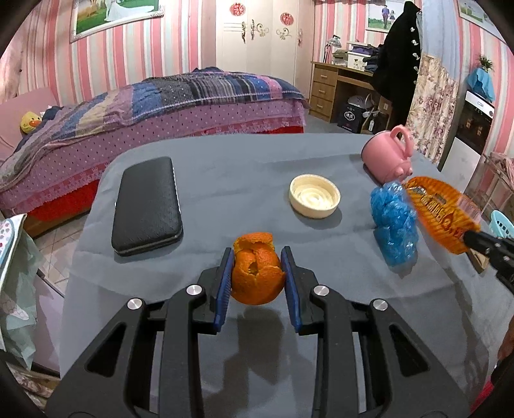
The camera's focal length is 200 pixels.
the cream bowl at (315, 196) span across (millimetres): 62
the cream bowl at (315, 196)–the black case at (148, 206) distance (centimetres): 19
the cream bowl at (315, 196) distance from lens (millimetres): 229
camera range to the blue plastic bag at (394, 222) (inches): 6
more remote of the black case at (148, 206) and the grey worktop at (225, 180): grey worktop
